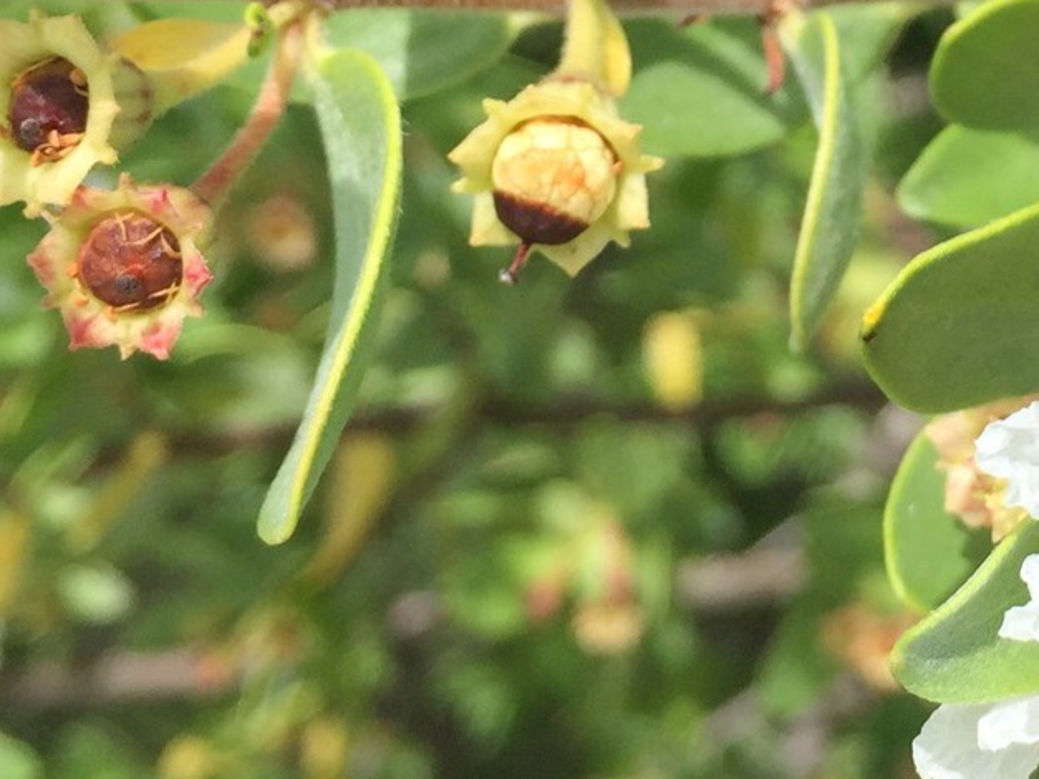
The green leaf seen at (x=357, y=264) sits 4 inches from the camera.
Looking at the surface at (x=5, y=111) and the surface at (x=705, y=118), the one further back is the surface at (x=705, y=118).
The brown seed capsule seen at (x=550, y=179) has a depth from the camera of 4 inches.
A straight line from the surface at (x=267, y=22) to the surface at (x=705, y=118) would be 1 inch long.
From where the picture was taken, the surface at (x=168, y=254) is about 4 inches away.
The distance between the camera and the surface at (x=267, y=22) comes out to 4 inches.
